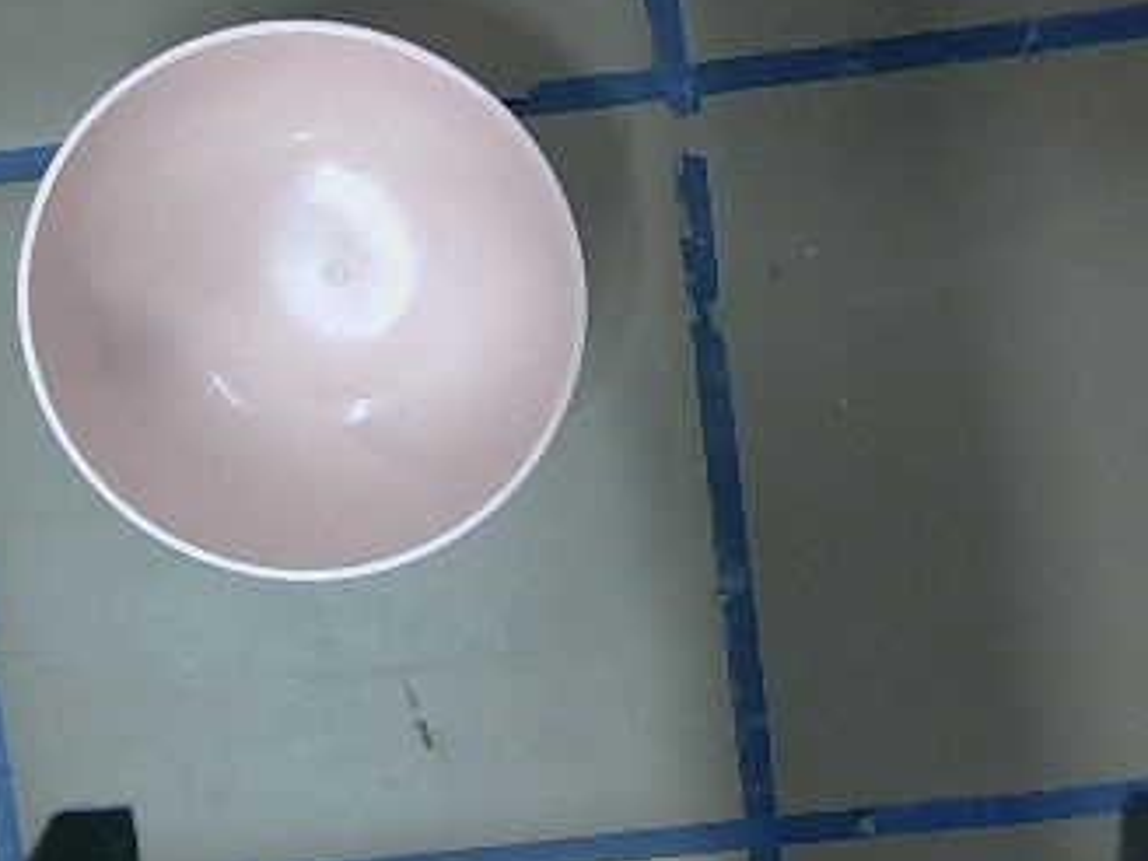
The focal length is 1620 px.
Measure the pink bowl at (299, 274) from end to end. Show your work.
Physical size ≈ 15.0 cm
Edge pixels: (19, 299), (586, 299)
Apparent size = 586 - 19 = 567 px
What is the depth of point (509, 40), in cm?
48.3
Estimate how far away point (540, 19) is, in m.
0.482
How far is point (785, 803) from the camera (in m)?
0.510
